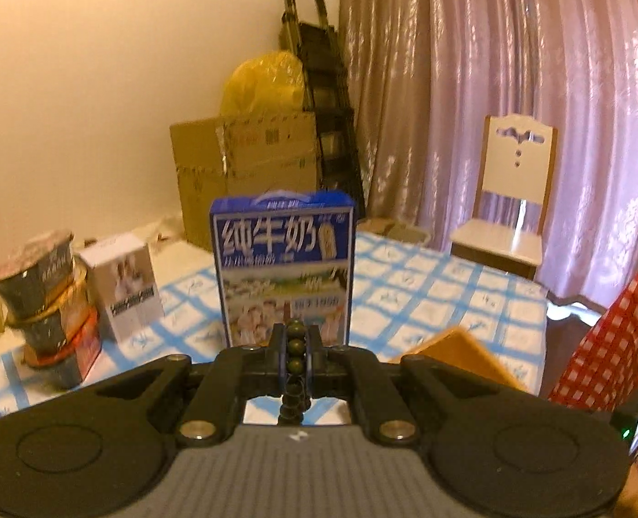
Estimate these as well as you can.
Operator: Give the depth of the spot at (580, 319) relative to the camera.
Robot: Roughly 1.474 m
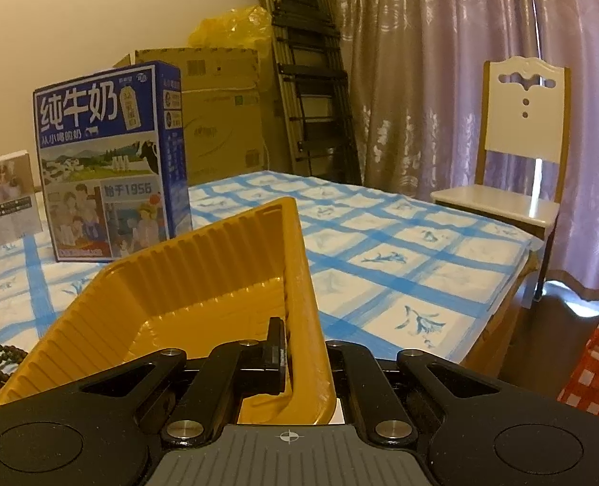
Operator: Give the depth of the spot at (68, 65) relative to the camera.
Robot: Roughly 0.998 m
